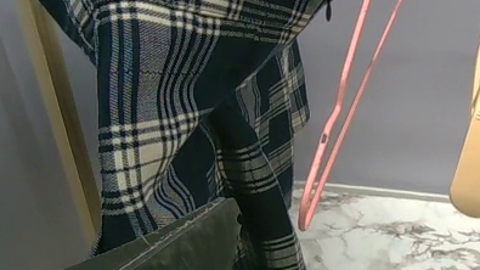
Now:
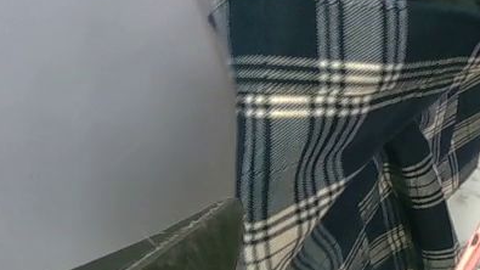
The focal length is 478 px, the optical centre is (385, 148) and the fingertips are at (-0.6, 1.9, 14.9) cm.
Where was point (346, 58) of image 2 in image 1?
out of view
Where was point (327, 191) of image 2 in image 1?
[185, 118]
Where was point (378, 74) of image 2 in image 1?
[226, 0]
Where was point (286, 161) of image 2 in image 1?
[151, 65]
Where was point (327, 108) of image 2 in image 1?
[186, 22]
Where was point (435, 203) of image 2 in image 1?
[270, 187]
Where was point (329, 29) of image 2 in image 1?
out of view
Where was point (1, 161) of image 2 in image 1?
out of view
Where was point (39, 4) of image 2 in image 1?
out of view
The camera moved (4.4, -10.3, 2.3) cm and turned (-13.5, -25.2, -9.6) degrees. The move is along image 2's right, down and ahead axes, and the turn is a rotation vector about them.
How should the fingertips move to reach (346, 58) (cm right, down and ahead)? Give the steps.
In image 1: out of view, so can't triangulate
Estimated depth ~ 19.0 cm
Right of the camera = (x - centre x) * depth / focal length = (346 - 385) * 19.0 / 478 = -1.6 cm
Down from the camera = (y - centre y) * depth / focal length = (58 - 148) * 19.0 / 478 = -3.6 cm
From the fingertips = (right, down, depth) - fingertips = (-1.6, -3.6, 19.0) - (-0.6, 1.9, 14.9) = (-1.0, -5.5, 4.1) cm
Between the fingers? no
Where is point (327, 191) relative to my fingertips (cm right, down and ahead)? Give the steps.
In image 1: (185, 118)
Lens distortion: small
Without the rotation = (185, 118) rotated by (13.5, 25.2, 9.6) degrees = (419, -9)
Parallax in y = -9 - 191 = -200 px
Pixels from centre = -9 - 148 = -157 px
Depth = (focal length * move down - pixels from centre * move ahead) / parallax = (478 * (-10.3) - (-157) * 2.3) / (-200) = (-4923.4 - (-361.1)) / (-200) = -4562.3 / (-200) = 22.8 cm
Right of the camera = (x - centre x) * depth / focal length = (327 - 385) * 22.8 / 478 = -2.8 cm
Down from the camera = (y - centre y) * depth / focal length = (191 - 148) * 22.8 / 478 = 2.1 cm
From the fingertips = (right, down, depth) - fingertips = (-2.8, 2.1, 22.8) - (-0.6, 1.9, 14.9) = (-2.2, 0.2, 7.9) cm
Between the fingers? no
